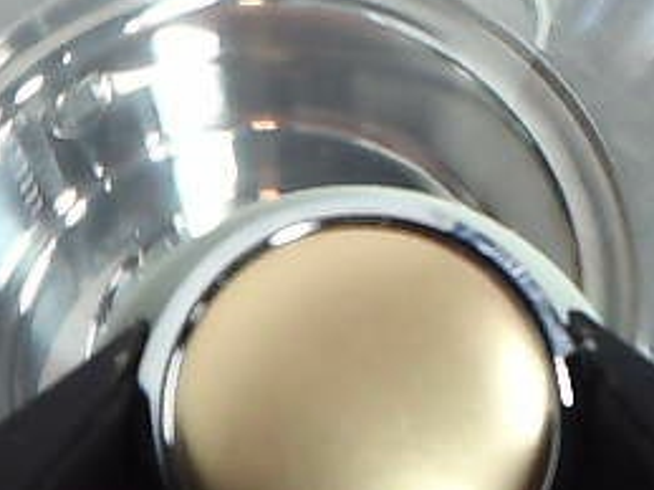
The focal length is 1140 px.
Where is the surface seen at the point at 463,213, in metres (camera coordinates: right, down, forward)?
(0.014, -0.003, 0.118)

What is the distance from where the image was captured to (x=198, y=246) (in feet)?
0.395

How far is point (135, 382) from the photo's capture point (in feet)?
0.379

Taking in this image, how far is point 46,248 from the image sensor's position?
0.202m

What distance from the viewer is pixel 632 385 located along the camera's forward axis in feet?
0.361

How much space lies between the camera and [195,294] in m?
0.114

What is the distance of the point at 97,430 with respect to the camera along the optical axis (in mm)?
104

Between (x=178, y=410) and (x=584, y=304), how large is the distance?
0.047m

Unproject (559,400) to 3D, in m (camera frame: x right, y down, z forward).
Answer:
(0.023, 0.015, 0.115)

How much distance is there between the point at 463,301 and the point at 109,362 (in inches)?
1.43

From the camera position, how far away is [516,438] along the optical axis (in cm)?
10.8

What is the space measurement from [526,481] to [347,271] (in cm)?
2.6

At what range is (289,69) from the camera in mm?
208

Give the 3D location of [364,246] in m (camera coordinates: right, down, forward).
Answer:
(0.004, 0.000, 0.114)

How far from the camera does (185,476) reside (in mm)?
107
